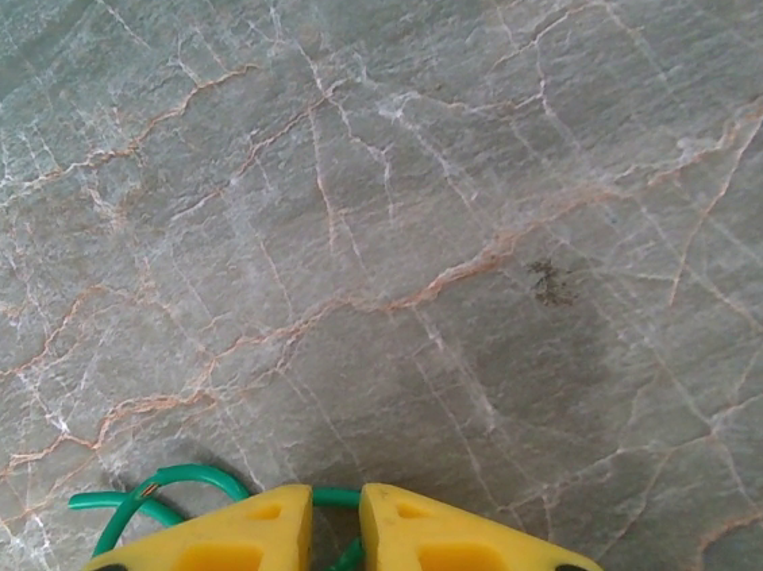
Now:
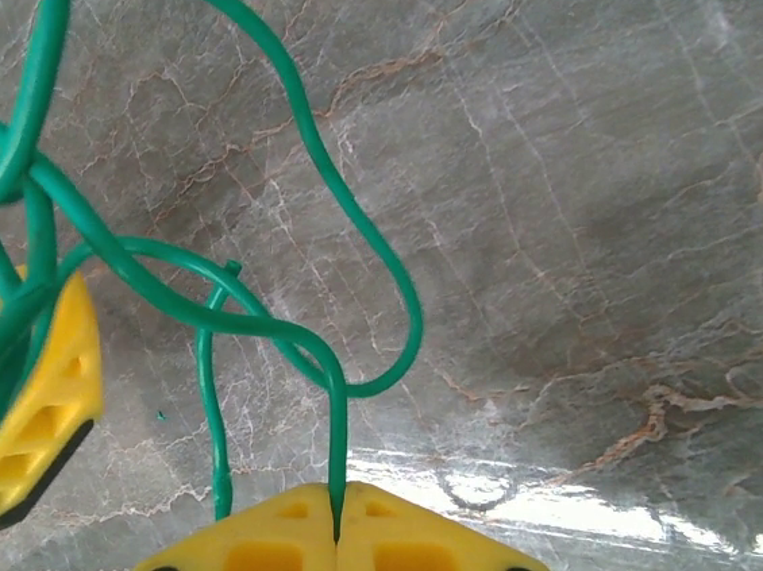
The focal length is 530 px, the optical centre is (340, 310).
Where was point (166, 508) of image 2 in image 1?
out of view
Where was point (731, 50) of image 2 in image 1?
[499, 436]
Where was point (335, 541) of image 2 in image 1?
on the gripper
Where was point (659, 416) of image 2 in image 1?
out of view
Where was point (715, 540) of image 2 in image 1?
out of view
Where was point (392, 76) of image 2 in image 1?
[164, 413]
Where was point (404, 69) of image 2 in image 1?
[176, 408]
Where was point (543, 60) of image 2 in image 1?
[321, 418]
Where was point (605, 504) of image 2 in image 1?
out of view
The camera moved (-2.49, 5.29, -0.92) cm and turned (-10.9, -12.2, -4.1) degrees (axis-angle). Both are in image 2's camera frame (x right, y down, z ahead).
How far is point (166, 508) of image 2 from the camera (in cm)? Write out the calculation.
In image 1: out of view, so can't triangulate
Depth by eye ≈ 18.4 cm
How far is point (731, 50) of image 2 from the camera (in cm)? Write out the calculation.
In image 1: (499, 436)
Lens distortion: small
Without the rotation = (499, 436) rotated by (10.9, 12.2, 4.1) degrees = (619, 355)
Shift in y = 355 - 50 = 305 px
Pixels from centre = 355 - 310 = 45 px
Depth = (focal length × move down - pixels from centre × move ahead) / shift = (530 × 5.29 - 45 × (-0.92)) / 305 = (2803.7 - (-41.4)) / 305 = 2845.1 / 305 = 9.3 cm
